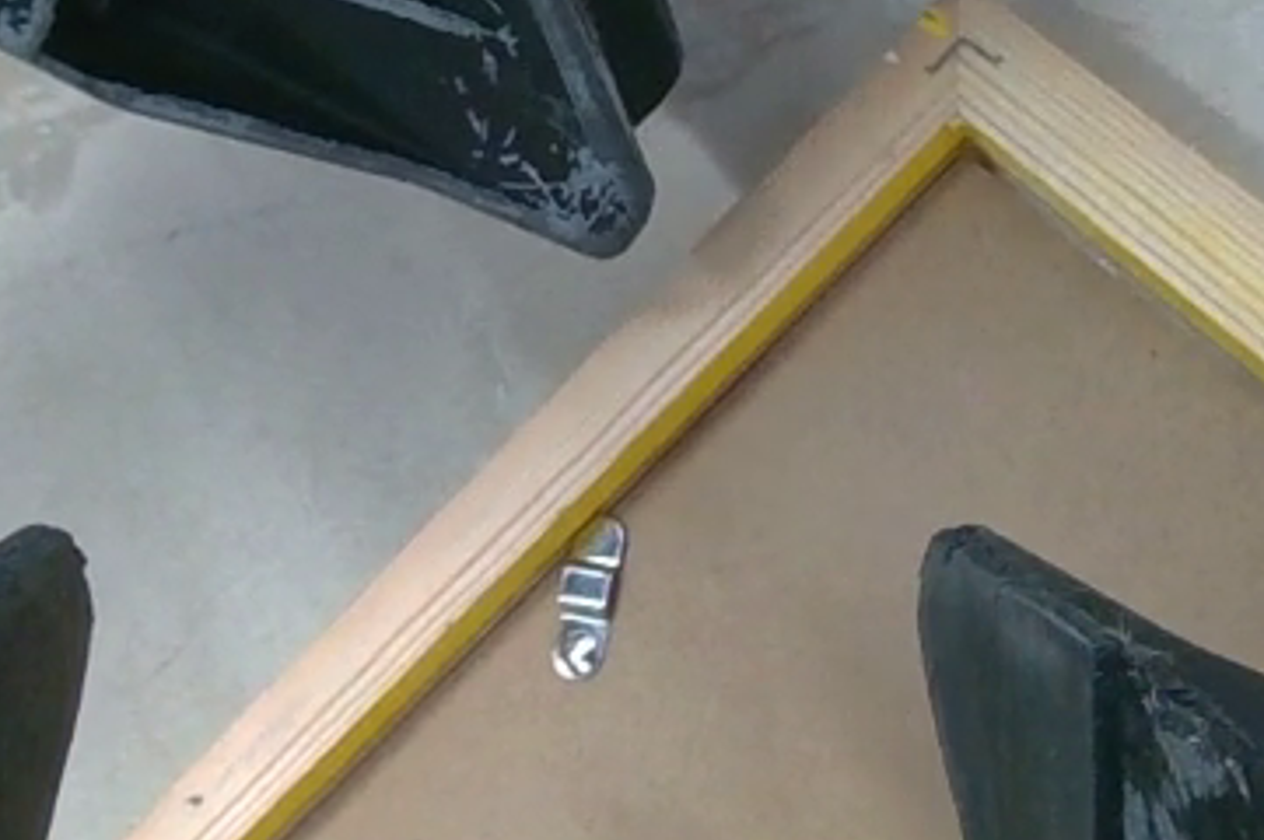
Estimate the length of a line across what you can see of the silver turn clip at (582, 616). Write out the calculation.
Actual span ≈ 2.3 cm
Edge pixels: (572, 681), (598, 522)
Apparent span = sqrt((598 - 572)^2 + (681 - 522)^2) = 161 px
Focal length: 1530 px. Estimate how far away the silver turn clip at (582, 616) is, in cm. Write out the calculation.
Depth = focal length * actual span / apparent span = 1530 * 2.3 / 161 = 21.9 cm
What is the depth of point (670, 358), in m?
0.219
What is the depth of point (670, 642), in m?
0.217
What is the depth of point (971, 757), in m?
0.135
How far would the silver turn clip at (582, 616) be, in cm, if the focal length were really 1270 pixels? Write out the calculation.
Depth = focal length * actual span / apparent span = 1270 * 2.3 / 161 = 18.1 cm
